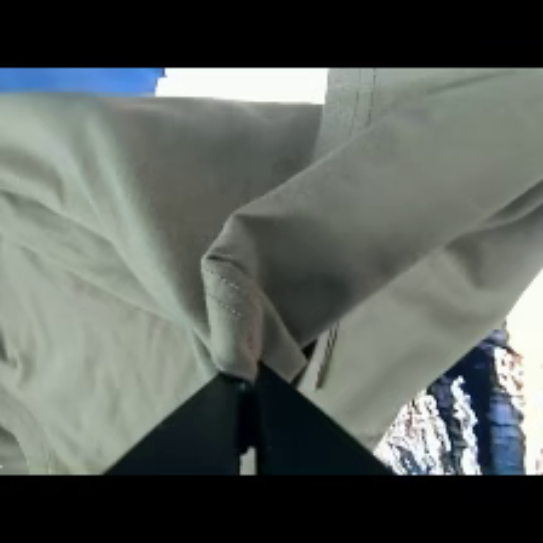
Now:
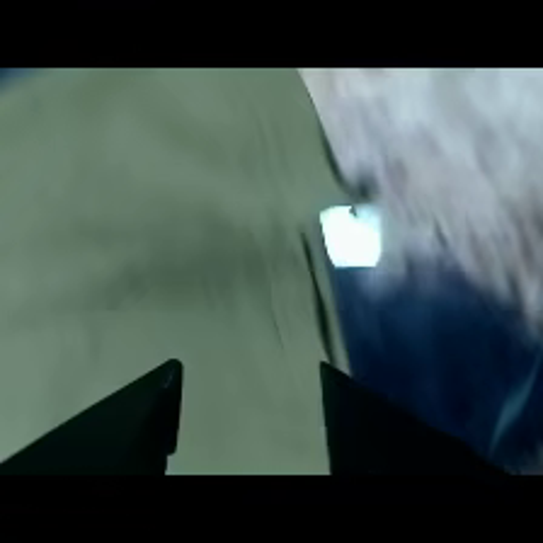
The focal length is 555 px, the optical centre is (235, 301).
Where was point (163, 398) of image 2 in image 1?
on the gripper
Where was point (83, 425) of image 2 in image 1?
on the gripper
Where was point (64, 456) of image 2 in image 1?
on the gripper
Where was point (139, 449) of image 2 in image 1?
on the gripper
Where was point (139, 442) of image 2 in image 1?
on the gripper
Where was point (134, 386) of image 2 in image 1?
on the gripper
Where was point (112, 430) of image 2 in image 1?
on the gripper
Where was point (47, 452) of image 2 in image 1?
on the gripper
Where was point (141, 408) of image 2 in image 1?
on the gripper
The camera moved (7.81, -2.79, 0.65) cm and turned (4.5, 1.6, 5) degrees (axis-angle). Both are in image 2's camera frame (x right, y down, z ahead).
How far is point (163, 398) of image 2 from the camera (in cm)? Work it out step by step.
Same point in image 1: it moves with the camera, so can't triangulate
Depth by eye: about 14.2 cm
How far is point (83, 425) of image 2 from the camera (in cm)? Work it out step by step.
Same point in image 1: it moves with the camera, so can't triangulate
Depth by eye: about 11.8 cm
